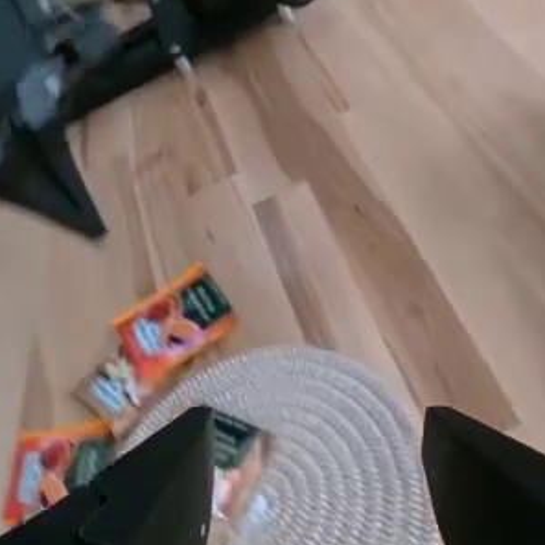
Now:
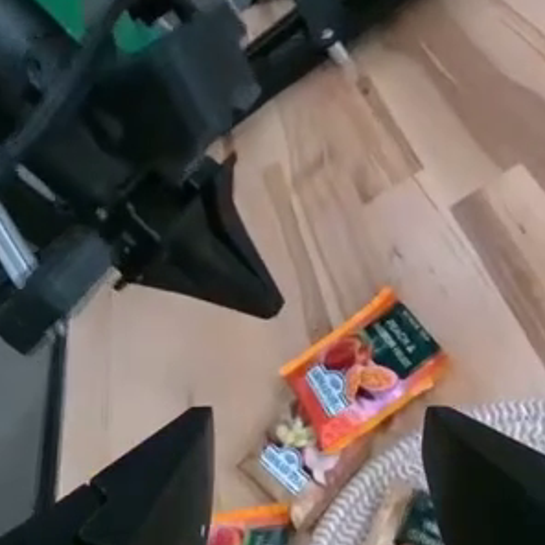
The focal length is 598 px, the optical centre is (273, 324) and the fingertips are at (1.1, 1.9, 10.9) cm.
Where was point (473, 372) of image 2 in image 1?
[252, 327]
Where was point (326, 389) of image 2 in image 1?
[146, 336]
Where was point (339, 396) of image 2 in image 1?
[156, 341]
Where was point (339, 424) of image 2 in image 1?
[154, 362]
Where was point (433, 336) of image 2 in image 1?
[229, 299]
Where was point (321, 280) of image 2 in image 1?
[151, 252]
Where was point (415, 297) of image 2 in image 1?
[219, 270]
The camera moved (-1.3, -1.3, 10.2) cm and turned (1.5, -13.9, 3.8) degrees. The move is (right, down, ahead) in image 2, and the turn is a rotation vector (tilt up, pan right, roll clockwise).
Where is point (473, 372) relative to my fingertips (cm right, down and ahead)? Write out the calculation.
Match in image 1: (252, 327)
Lens distortion: small
Without the rotation = (252, 327) rotated by (-1.5, 13.9, -3.8) degrees = (400, 339)
Parallax in x = 400 - 473 = -73 px
Pixels from centre = 400 - 273 = 127 px
Depth = (focal length * move right - pixels from centre * move ahead) / parallax = (598 * (-1.3) - 127 * 10.2) / (-73) = (-777.4 - 1295.4) / (-73) = -2072.8 / (-73) = 28.4 cm
Right of the camera = (x - centre x) * depth / focal length = (473 - 273) * 28.4 / 598 = 9.5 cm
Down from the camera = (y - centre y) * depth / focal length = (372 - 324) * 28.4 / 598 = 2.3 cm
From the fingertips = (right, down, depth) - fingertips = (9.5, 2.3, 28.4) - (1.1, 1.9, 10.9) = (8.4, 0.4, 17.5) cm
Is that point where the fingertips would close? no
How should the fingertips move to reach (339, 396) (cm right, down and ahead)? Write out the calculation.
Match in image 1: (156, 341)
Lens distortion: small
Without the rotation = (156, 341) rotated by (-1.5, 13.9, -3.8) degrees = (304, 359)
Parallax in y = 359 - 396 = -37 px
Pixels from centre = 359 - 324 = 35 px
Depth = (focal length * move down - pixels from centre * move ahead) / parallax = (598 * (-1.3) - 35 * 10.2) / (-37) = (-777.4 - 357) / (-37) = -1134.4 / (-37) = 30.7 cm
Right of the camera = (x - centre x) * depth / focal length = (339 - 273) * 30.7 / 598 = 3.4 cm
Down from the camera = (y - centre y) * depth / focal length = (396 - 324) * 30.7 / 598 = 3.7 cm
From the fingertips = (right, down, depth) - fingertips = (3.4, 3.7, 30.7) - (1.1, 1.9, 10.9) = (2.3, 1.8, 19.8) cm
Is that point where the fingertips would close? no
